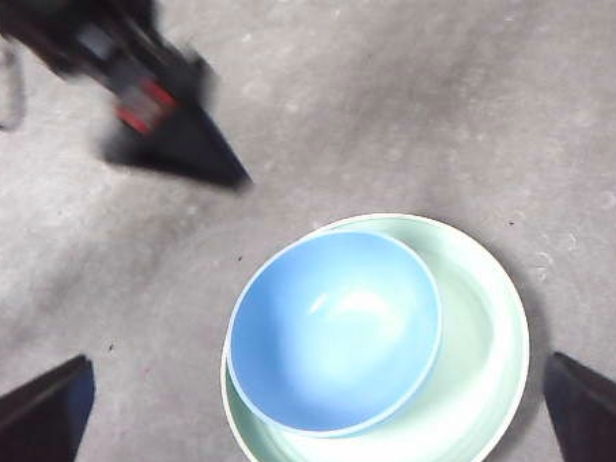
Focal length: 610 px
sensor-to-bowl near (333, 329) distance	43 cm
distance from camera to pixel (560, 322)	38 cm
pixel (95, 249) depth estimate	55 cm
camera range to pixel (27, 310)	53 cm
